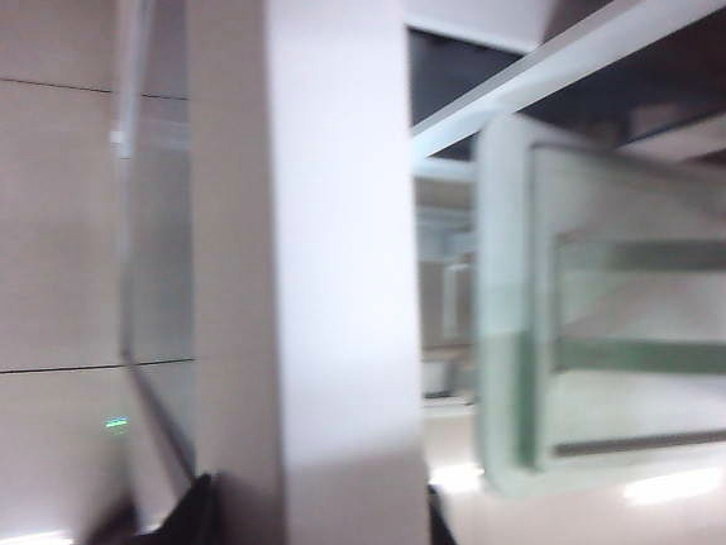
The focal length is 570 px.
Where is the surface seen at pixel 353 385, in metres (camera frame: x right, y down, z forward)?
(-0.001, 0.013, 0.064)

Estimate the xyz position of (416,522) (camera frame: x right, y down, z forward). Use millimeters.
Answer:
(6, 30, 68)

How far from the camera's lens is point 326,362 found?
63 millimetres

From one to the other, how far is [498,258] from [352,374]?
0.335 metres

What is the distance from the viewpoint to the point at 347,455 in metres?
0.064

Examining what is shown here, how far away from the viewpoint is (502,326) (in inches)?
15.11

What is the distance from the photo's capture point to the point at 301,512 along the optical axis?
6.2cm

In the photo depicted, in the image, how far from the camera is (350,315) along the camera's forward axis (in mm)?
64

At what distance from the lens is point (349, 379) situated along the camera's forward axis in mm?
64

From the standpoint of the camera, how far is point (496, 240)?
0.386 metres

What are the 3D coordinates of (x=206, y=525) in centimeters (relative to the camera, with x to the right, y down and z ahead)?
(-2.2, 3.6, 8.3)

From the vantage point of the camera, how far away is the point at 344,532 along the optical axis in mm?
64

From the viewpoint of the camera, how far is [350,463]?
6.4 centimetres
